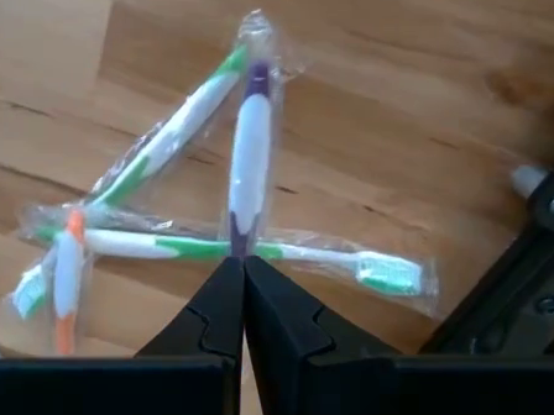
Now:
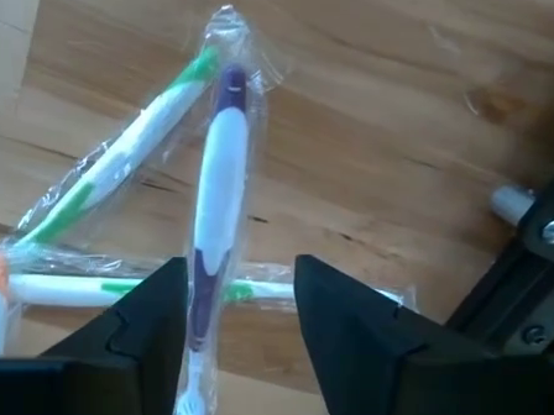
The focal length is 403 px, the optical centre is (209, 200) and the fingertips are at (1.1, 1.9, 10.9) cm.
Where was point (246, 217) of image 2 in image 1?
[274, 189]
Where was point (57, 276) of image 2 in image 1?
[121, 231]
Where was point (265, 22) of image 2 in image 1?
[292, 22]
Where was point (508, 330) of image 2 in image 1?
[522, 300]
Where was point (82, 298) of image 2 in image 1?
[140, 251]
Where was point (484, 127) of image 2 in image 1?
[501, 109]
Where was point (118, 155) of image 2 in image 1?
[168, 133]
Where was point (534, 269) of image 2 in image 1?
[551, 244]
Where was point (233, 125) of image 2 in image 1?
[258, 109]
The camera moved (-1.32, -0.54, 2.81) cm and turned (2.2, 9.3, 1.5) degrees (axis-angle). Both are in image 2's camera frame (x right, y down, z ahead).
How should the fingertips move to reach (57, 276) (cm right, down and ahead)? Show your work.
In image 1: (121, 231)
Lens distortion: small
Corrected for the turn = (121, 231) rotated by (-2.2, -9.3, -1.5) degrees = (50, 252)
Parallax in y = 252 - 276 = -24 px
Pixels from centre = 252 - 200 = 52 px
Depth = (focal length * move down - pixels from centre * move ahead) / parallax = (403 * (-0.54) - 52 * 2.81) / (-24) = (-217.62 - 146.12) / (-24) = -363.74 / (-24) = 15.2 cm
Right of the camera = (x - centre x) * depth / focal length = (57 - 209) * 15.2 / 403 = -5.7 cm
Down from the camera = (y - centre y) * depth / focal length = (276 - 200) * 15.2 / 403 = 2.9 cm
From the fingertips = (right, down, depth) - fingertips = (-5.7, 2.9, 15.2) - (1.1, 1.9, 10.9) = (-6.8, 1.0, 4.3) cm
Between the fingers? no
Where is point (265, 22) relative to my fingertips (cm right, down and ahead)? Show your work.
In image 1: (292, 22)
Lens distortion: small
Corrected for the turn = (292, 22) rotated by (-2.2, -9.3, -1.5) degrees = (220, 42)
Parallax in x = 220 - 265 = -45 px
Pixels from centre = 220 - 209 = 11 px
Depth = (focal length * move right - pixels from centre * move ahead) / parallax = (403 * (-1.32) - 11 * 2.81) / (-45) = (-531.96 - 30.91) / (-45) = -562.87 / (-45) = 12.5 cm
Right of the camera = (x - centre x) * depth / focal length = (265 - 209) * 12.5 / 403 = 1.7 cm
Down from the camera = (y - centre y) * depth / focal length = (22 - 200) * 12.5 / 403 = -5.5 cm
From the fingertips = (right, down, depth) - fingertips = (1.7, -5.5, 12.5) - (1.1, 1.9, 10.9) = (0.6, -7.4, 1.6) cm
Between the fingers? no
